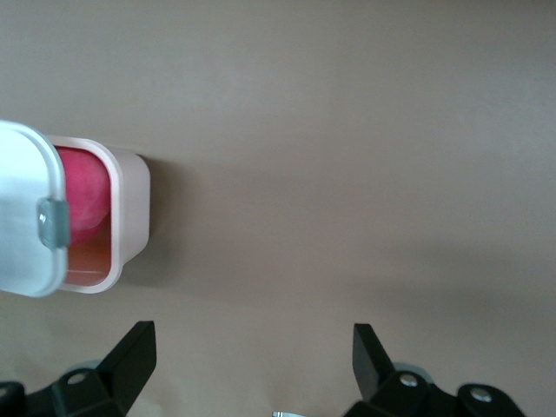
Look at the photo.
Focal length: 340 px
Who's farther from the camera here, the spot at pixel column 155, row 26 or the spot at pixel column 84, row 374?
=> spot at pixel column 155, row 26
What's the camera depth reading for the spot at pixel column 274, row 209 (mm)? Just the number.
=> 600
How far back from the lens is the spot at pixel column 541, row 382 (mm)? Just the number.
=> 595
